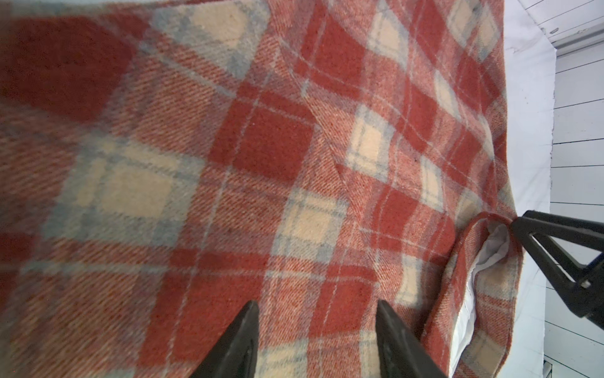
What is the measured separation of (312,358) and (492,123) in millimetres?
328

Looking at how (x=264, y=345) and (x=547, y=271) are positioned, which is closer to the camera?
(x=264, y=345)

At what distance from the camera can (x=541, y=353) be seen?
1.595 feet

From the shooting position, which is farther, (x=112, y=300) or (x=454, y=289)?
(x=454, y=289)

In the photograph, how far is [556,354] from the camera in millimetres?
515

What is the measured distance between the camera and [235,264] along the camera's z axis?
117 millimetres

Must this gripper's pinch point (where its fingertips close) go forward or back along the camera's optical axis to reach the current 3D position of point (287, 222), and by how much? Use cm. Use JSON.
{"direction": "forward", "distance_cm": 3.7}

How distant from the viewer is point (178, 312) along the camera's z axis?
0.105m

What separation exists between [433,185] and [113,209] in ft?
0.782

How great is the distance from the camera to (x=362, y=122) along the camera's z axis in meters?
0.155

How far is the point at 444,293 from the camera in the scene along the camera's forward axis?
20.9 centimetres

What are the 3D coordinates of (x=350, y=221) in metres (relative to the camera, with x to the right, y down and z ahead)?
(0.030, 0.022, 0.153)

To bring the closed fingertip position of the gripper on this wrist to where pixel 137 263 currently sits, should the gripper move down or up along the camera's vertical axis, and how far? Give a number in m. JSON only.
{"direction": "up", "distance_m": 0.018}

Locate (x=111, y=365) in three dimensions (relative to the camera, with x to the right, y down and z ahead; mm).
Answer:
(-89, 74, 94)

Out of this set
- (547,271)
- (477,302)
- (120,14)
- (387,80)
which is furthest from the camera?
(477,302)

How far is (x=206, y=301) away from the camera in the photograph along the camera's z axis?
0.111 metres

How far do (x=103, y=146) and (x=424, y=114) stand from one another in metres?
0.225

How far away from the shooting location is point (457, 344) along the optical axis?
9.94 inches

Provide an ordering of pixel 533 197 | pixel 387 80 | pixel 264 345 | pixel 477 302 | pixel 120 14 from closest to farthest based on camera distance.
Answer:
pixel 120 14, pixel 264 345, pixel 387 80, pixel 477 302, pixel 533 197

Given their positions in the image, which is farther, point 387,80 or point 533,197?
point 533,197

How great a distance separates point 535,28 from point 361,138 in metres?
0.511

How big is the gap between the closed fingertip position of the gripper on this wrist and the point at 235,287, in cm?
4.7

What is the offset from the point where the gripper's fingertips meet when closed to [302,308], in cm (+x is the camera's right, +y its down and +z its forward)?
(-0.5, 2.3, 4.4)

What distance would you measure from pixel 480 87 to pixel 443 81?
7.9cm

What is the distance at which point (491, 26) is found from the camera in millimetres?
256

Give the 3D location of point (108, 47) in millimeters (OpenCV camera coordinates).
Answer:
(-84, -55, 89)

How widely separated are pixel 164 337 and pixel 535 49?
65.4cm
